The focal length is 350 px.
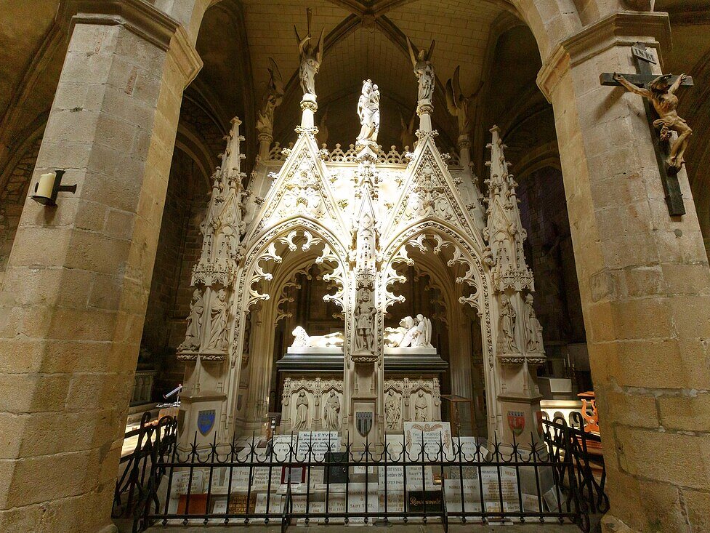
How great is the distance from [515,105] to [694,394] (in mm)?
10065

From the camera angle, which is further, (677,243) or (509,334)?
(509,334)

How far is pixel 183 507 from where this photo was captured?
12.1 feet

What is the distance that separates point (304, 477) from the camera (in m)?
3.97

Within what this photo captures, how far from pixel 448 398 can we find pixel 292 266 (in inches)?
160

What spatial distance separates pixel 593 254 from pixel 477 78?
27.4 ft

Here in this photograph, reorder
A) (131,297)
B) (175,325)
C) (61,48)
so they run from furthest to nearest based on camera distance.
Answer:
(175,325)
(61,48)
(131,297)

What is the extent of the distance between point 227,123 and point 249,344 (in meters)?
7.15

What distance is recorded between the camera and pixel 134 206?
122 inches

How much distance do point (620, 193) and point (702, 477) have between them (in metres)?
2.17

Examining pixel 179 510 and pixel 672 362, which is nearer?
pixel 672 362

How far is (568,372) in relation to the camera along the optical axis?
33.8ft

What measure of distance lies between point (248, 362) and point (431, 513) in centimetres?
483

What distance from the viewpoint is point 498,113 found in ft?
34.5

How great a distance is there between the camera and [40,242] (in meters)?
2.78

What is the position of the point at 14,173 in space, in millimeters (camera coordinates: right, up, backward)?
(-7969, 2183, -8556)

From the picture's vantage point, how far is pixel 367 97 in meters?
6.63

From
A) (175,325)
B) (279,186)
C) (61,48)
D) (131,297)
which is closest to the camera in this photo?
(131,297)

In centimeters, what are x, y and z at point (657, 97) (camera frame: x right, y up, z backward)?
(261, 145, -288)

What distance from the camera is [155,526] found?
330 centimetres

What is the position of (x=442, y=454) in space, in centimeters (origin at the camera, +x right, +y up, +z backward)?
(88, -187, -342)

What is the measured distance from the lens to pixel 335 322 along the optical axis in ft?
38.1
